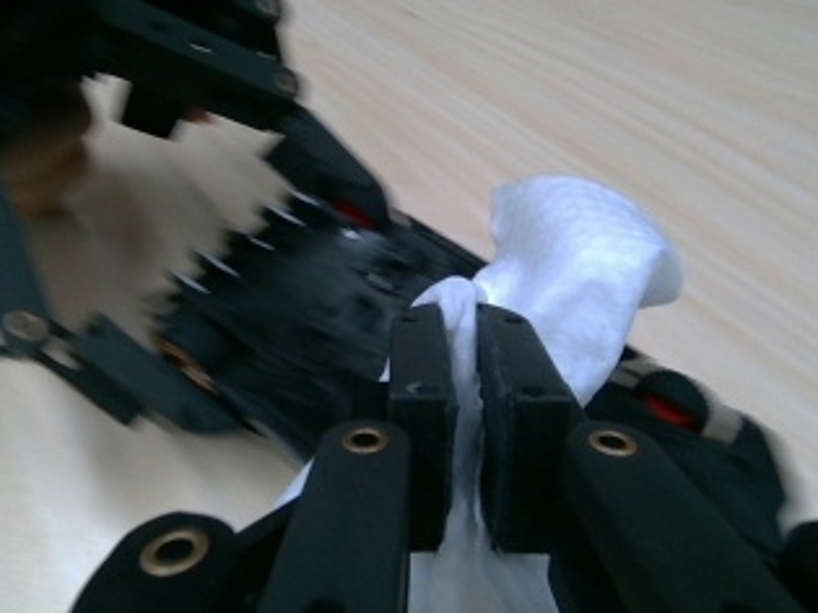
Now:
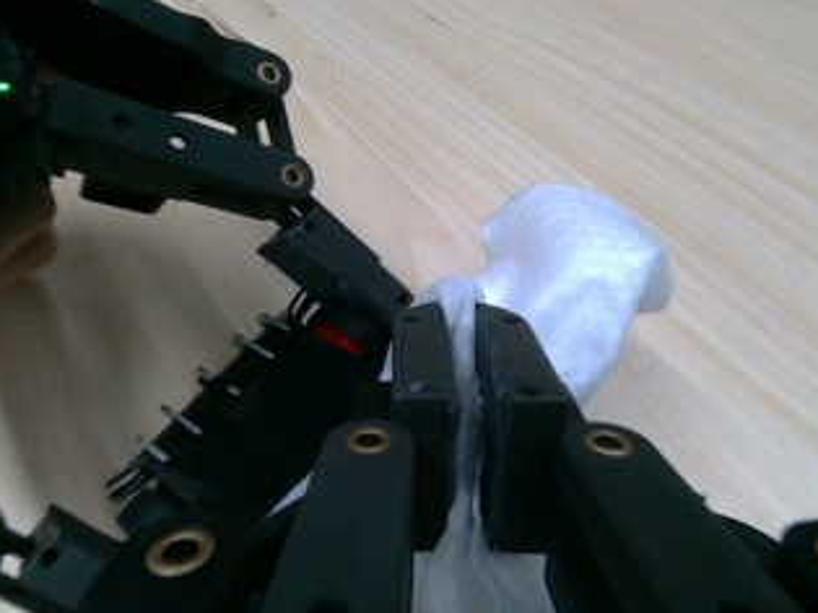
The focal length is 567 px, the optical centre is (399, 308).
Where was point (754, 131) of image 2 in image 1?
[689, 102]
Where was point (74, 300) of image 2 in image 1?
[101, 224]
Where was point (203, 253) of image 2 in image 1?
[214, 190]
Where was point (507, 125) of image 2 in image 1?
[478, 97]
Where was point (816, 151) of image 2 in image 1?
[741, 118]
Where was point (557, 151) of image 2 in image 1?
[519, 117]
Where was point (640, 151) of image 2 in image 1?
[590, 117]
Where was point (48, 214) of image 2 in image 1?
[91, 129]
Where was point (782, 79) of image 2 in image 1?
[717, 64]
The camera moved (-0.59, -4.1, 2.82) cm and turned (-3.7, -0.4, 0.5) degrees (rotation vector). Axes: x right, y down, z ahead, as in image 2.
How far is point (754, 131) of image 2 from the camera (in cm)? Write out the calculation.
In image 1: (689, 102)
Lens distortion: small
With the camera's turn undone = (689, 102) rotated by (3.7, 0.4, -0.5) degrees = (700, 56)
Parallax in y = 56 - 131 = -75 px
Pixels from centre = 56 - 308 = -252 px
Depth = (focal length × move down - pixels from centre × move ahead) / parallax = (567 × (-4.1) - (-252) × 2.82) / (-75) = (-2324.7 - (-710.64)) / (-75) = -1614.06 / (-75) = 21.5 cm
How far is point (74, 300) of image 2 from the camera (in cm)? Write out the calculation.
In image 1: (101, 224)
Lens distortion: small
With the camera's turn undone = (101, 224) rotated by (3.7, 0.4, -0.5) degrees = (102, 189)
Parallax in y = 189 - 300 = -111 px
Pixels from centre = 189 - 308 = -119 px
Depth = (focal length × move down - pixels from centre × move ahead) / parallax = (567 × (-4.1) - (-119) × 2.82) / (-111) = (-2324.7 - (-335.58)) / (-111) = -1989.12 / (-111) = 17.9 cm
